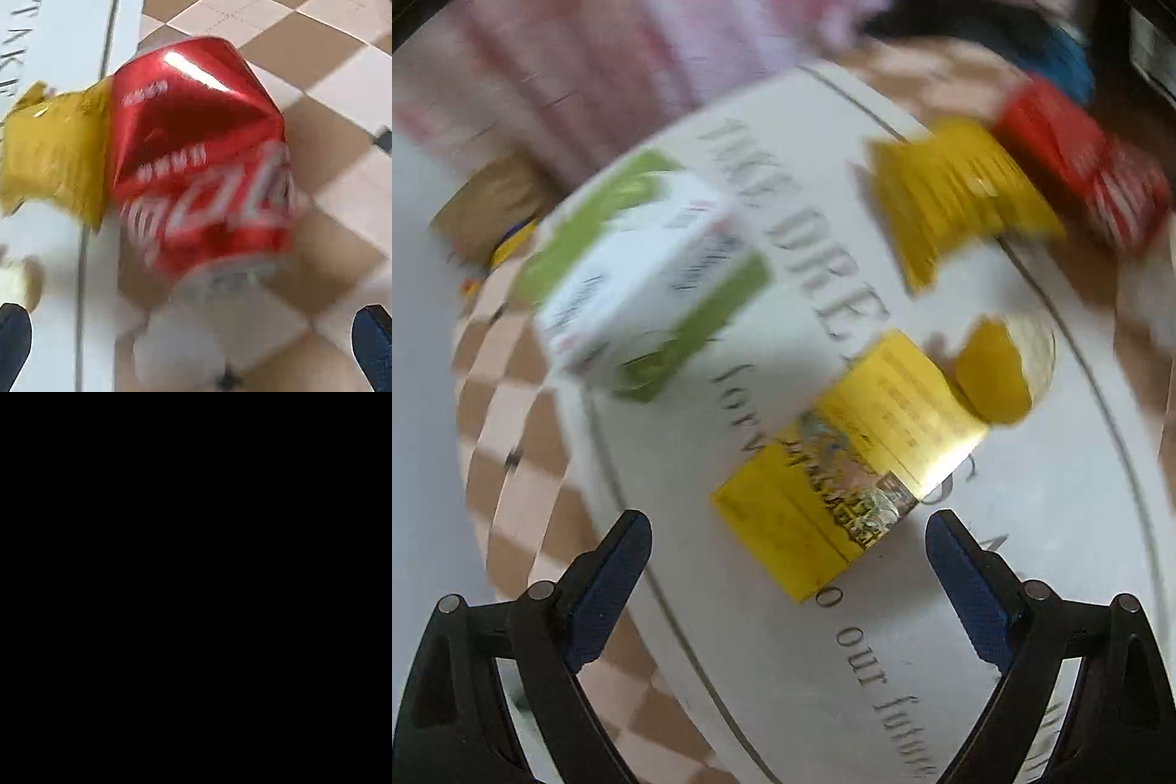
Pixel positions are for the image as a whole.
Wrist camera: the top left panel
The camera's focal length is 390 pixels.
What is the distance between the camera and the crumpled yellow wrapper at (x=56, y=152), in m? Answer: 0.184m
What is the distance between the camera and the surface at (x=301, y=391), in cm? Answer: 16.3cm
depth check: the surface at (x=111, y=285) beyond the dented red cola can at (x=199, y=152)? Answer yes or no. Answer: Yes
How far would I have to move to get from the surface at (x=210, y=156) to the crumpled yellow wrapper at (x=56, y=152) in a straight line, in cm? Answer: 8.3cm
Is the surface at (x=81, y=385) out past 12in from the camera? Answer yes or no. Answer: No
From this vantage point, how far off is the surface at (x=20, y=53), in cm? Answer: 26.3cm
